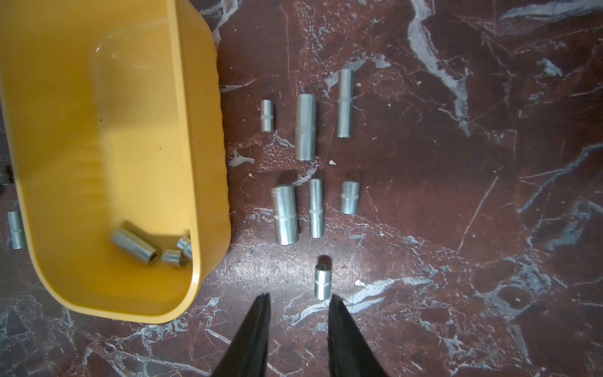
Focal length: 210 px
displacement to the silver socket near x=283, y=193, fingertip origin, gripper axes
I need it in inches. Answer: left by 0.5, up by 0.2 and forward by 3.6
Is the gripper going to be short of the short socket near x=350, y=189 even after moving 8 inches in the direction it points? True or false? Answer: false
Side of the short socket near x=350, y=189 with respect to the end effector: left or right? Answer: right
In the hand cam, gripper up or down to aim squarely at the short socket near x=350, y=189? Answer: up
